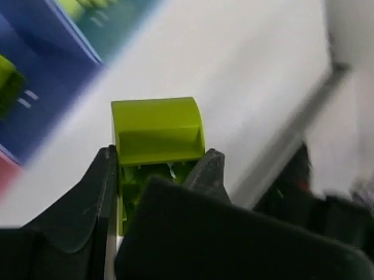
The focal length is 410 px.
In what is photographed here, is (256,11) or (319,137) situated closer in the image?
(256,11)

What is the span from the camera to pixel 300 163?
635 mm

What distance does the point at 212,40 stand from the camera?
1.391ft

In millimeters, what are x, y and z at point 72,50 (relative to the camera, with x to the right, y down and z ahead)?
(-68, -53, 232)

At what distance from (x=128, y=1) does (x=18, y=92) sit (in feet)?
0.311

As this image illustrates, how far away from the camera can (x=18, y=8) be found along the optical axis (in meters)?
0.224

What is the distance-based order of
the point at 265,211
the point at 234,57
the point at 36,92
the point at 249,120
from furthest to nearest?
the point at 265,211 > the point at 249,120 > the point at 234,57 > the point at 36,92

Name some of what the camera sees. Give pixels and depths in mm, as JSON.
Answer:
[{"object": "lime brick", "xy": [159, 135], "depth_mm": 143}]

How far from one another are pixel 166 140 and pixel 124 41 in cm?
11.6

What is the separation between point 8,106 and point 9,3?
0.205 feet

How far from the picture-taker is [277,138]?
23.36 inches

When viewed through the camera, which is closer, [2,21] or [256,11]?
[2,21]

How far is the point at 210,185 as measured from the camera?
10.8 centimetres

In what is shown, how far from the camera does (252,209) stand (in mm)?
545

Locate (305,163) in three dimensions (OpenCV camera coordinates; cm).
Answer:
(18.0, 3.4, 64.9)

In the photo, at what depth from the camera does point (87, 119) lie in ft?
1.066

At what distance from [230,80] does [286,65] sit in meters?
0.130

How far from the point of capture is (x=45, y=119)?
22.1 cm
